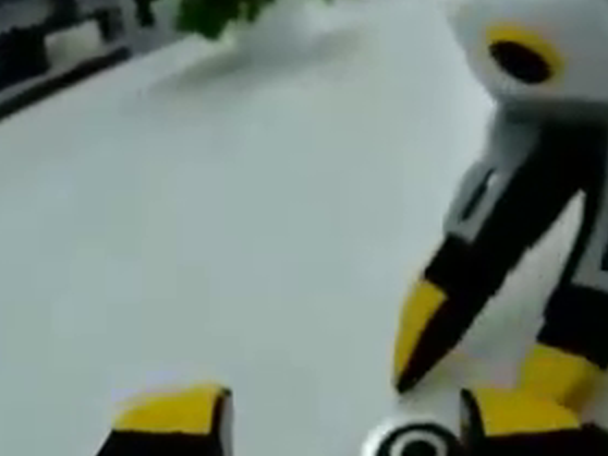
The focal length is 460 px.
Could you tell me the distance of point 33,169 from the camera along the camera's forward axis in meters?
0.553

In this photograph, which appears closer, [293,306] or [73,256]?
[293,306]

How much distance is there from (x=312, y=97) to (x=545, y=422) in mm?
536

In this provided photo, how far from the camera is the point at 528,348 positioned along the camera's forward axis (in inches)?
7.78

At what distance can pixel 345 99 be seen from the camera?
0.547m

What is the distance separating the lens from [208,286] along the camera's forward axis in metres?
0.285

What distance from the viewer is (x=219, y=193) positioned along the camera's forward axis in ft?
1.287

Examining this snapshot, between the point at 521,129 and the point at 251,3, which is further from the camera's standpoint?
the point at 251,3

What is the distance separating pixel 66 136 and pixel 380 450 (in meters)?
0.672

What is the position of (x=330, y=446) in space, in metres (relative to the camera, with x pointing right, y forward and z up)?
(0.010, 0.179, -0.092)

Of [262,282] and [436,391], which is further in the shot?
[262,282]

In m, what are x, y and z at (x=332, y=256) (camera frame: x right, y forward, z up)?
(0.018, 0.290, -0.018)

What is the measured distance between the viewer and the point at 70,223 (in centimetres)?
39.2

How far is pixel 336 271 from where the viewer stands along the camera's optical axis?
0.277m

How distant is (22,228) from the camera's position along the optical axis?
1.328 ft

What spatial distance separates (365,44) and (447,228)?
699mm

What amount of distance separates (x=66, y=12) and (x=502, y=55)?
2.932 m

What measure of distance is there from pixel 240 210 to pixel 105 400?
0.611ft

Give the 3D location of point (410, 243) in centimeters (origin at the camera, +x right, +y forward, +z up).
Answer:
(6.7, 28.5, -1.0)

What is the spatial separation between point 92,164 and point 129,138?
74 mm

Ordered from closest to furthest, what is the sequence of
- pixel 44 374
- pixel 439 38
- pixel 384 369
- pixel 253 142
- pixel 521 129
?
pixel 521 129 < pixel 384 369 < pixel 44 374 < pixel 253 142 < pixel 439 38

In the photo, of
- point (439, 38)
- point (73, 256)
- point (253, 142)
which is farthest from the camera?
point (439, 38)

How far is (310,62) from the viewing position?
0.753 metres
